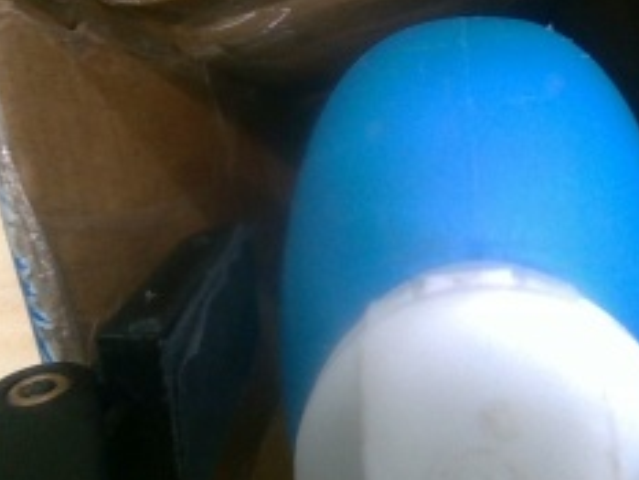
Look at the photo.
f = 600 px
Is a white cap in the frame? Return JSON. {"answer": true}
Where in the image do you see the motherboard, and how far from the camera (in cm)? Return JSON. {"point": null, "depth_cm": null}
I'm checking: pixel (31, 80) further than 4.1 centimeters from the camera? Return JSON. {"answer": true}
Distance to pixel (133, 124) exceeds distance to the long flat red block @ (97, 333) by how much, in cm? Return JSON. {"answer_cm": null}
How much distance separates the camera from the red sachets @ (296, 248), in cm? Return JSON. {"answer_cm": null}
